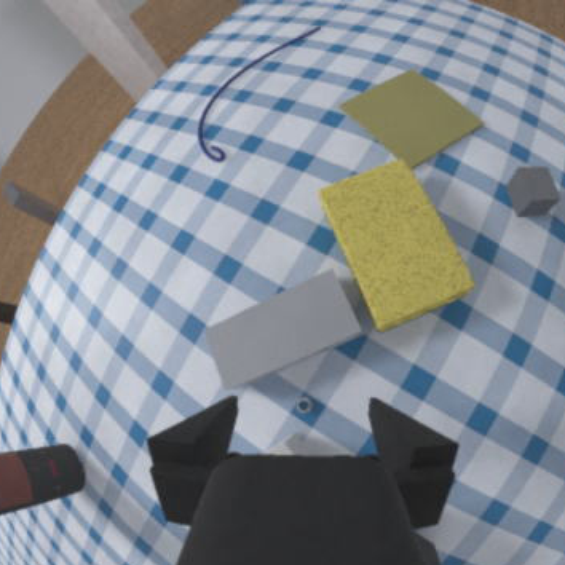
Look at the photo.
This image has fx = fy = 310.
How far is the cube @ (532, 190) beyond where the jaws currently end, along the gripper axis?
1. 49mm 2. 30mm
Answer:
1
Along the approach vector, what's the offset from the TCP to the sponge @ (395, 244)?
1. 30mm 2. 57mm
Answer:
2
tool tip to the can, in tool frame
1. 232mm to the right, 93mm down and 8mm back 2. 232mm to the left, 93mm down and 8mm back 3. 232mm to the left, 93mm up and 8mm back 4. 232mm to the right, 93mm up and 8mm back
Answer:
2
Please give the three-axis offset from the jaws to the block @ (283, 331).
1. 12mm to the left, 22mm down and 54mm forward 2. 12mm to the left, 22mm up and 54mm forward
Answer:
2
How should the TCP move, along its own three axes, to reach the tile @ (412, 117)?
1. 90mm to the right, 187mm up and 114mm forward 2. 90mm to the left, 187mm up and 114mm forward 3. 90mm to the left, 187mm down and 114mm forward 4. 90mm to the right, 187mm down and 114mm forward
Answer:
1
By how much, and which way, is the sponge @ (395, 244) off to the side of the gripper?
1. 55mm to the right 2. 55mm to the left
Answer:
1
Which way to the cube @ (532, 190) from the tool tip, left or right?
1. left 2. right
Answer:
2
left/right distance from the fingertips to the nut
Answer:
3mm to the right.
